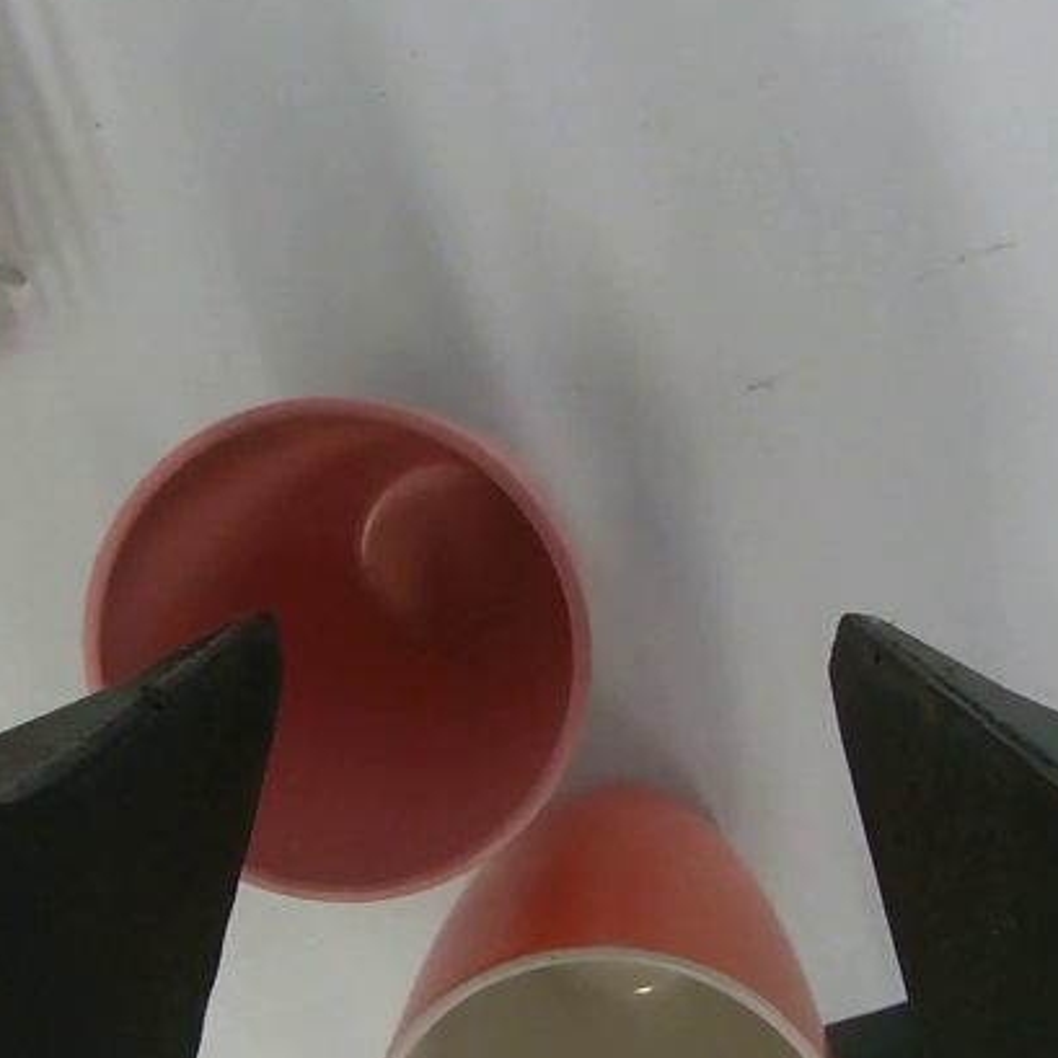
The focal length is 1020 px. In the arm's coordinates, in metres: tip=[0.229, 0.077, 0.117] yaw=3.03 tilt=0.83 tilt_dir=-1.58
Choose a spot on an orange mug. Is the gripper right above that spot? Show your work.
Orange mug: at (619, 986)
Spot straight below the gripper: (605, 567)
Error right in the picture: about 0.004 m
Error up in the picture: about -0.104 m
Picture right, in the arm's axes = (cos(yaw), sin(yaw)) = (cos(3.03), sin(3.03)) = (-0.994, 0.111)
Picture up, in the arm's axes = (-sin(yaw), cos(yaw)) = (-0.111, -0.994)
Move = error right * picture right + error up * picture up = 0.004 * (-0.994, 0.111) + (-0.104) * (-0.111, -0.994) = (0.008, 0.104) m
Target = tip + move = (0.229, 0.077) + (0.008, 0.104) = (0.237, 0.181) m
Distance to move = sqrt(0.008^2 + 0.104^2) = 0.104 m
Lined up (within 0.02 m)? 0.104 >= 0.02, so no
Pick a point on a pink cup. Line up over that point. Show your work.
Pink cup: at (345, 650)
Spot straight below the gripper: (605, 567)
Error right in the picture: about -0.059 m
Error up in the picture: about -0.018 m
Picture right, in the arm's axes = (cos(yaw), sin(yaw)) = (cos(3.03), sin(3.03)) = (-0.994, 0.111)
Picture up, in the arm's axes = (-sin(yaw), cos(yaw)) = (-0.111, -0.994)
Move = error right * picture right + error up * picture up = -0.059 * (-0.994, 0.111) + (-0.018) * (-0.111, -0.994) = (0.061, 0.011) m
Target = tip + move = (0.229, 0.077) + (0.061, 0.011) = (0.290, 0.088) m
Distance to move = sqrt(0.061^2 + 0.011^2) = 0.062 m
Lined up already (within 0.02 m)? 0.062 >= 0.02, so no
